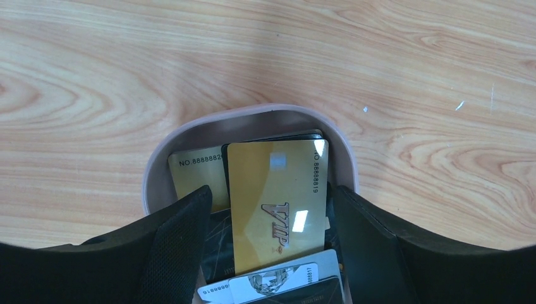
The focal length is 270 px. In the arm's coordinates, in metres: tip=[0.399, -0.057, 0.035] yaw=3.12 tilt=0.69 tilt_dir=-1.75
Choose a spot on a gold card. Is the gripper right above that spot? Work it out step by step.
Gold card: pixel (278, 169)
Where the gripper would land: (271, 188)
Error right in the picture ≈ 0.003 m
Error up in the picture ≈ 0.012 m
Picture right, in the arm's axes = (cos(yaw), sin(yaw)) = (cos(3.12), sin(3.12)) = (-1.000, 0.022)
Picture up, in the arm's axes = (-sin(yaw), cos(yaw)) = (-0.022, -1.000)
Move = error right × picture right + error up × picture up = 0.003 × (-1.000, 0.022) + 0.012 × (-0.022, -1.000) = (-0.003, -0.012) m
New position = tip + move = (0.399, -0.057) + (-0.003, -0.012) = (0.396, -0.069) m
Distance to move = √((-0.003)² + (-0.012)²) = 0.012 m
Lined up (within 0.02 m)? 0.012 < 0.02, so yes
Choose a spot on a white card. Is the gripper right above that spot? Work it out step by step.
White card: pixel (257, 285)
Where the gripper would land: (271, 188)
Error right in the picture ≈ -0.008 m
Error up in the picture ≈ -0.056 m
Picture right, in the arm's axes = (cos(yaw), sin(yaw)) = (cos(3.12), sin(3.12)) = (-1.000, 0.022)
Picture up, in the arm's axes = (-sin(yaw), cos(yaw)) = (-0.022, -1.000)
Move = error right × picture right + error up × picture up = -0.008 × (-1.000, 0.022) + (-0.056) × (-0.022, -1.000) = (0.009, 0.056) m
New position = tip + move = (0.399, -0.057) + (0.009, 0.056) = (0.408, -0.001) m
Distance to move = √(0.009² + 0.056²) = 0.057 m
Lined up (within 0.02 m)? 0.057 ≥ 0.02, so no
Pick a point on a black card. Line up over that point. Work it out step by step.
Black card: pixel (322, 292)
Where the gripper would land: (271, 188)
Error right in the picture ≈ 0.032 m
Error up in the picture ≈ -0.066 m
Picture right, in the arm's axes = (cos(yaw), sin(yaw)) = (cos(3.12), sin(3.12)) = (-1.000, 0.022)
Picture up, in the arm's axes = (-sin(yaw), cos(yaw)) = (-0.022, -1.000)
Move = error right × picture right + error up × picture up = 0.032 × (-1.000, 0.022) + (-0.066) × (-0.022, -1.000) = (-0.031, 0.067) m
New position = tip + move = (0.399, -0.057) + (-0.031, 0.067) = (0.368, 0.010) m
Distance to move = √((-0.031)² + 0.067²) = 0.074 m
Already lined up (within 0.02 m)? 0.074 ≥ 0.02, so no
